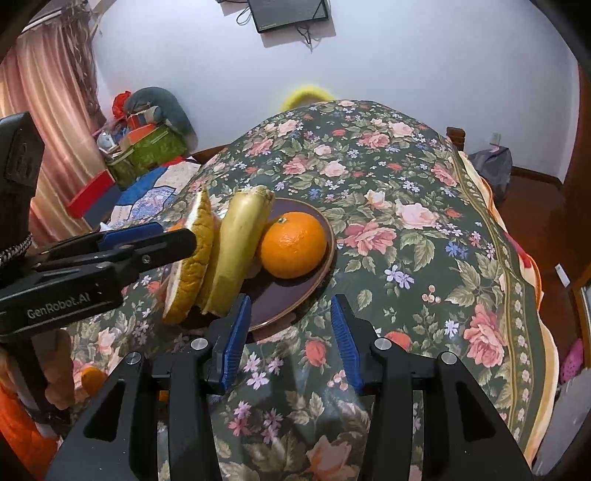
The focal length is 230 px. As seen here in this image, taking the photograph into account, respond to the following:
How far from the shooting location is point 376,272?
19.2 centimetres

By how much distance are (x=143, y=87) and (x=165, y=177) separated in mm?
1135

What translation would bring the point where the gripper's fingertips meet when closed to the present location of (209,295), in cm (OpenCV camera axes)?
(-6.1, 0.2, 3.5)

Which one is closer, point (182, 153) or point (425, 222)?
point (425, 222)

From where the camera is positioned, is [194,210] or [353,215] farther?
[353,215]

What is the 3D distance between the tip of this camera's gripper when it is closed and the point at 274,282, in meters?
0.079

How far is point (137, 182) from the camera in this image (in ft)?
2.882

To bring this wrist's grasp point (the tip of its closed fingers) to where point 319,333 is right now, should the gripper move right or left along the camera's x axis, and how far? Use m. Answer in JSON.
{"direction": "right", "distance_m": 0.023}

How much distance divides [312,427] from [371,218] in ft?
0.716

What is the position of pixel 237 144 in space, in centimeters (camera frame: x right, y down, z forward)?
(-13.6, -26.7, 55.6)

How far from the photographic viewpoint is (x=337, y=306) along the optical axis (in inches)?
4.20

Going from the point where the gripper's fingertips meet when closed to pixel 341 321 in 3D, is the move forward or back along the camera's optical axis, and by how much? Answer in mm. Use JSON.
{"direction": "back", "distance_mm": 33}

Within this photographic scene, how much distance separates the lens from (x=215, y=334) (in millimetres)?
83

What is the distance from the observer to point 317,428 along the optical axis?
0.375 feet

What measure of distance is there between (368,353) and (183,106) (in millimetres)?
1805

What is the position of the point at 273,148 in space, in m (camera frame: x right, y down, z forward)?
(-0.033, -0.208, 0.458)

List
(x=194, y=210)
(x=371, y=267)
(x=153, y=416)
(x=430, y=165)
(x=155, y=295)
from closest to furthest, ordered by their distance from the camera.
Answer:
(x=153, y=416) < (x=194, y=210) < (x=371, y=267) < (x=155, y=295) < (x=430, y=165)

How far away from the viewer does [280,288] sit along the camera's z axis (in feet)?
0.647

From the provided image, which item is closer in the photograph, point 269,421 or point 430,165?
point 269,421

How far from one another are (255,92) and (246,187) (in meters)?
1.171

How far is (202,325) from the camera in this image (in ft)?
0.590

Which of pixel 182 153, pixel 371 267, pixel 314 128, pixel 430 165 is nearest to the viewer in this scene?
pixel 371 267

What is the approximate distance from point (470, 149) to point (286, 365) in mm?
1670

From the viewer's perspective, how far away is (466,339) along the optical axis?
13.6 cm

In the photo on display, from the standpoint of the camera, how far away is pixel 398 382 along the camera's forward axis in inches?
2.17

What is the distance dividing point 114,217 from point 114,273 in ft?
3.328

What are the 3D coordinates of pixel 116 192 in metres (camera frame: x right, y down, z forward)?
(-0.868, -0.264, 0.889)
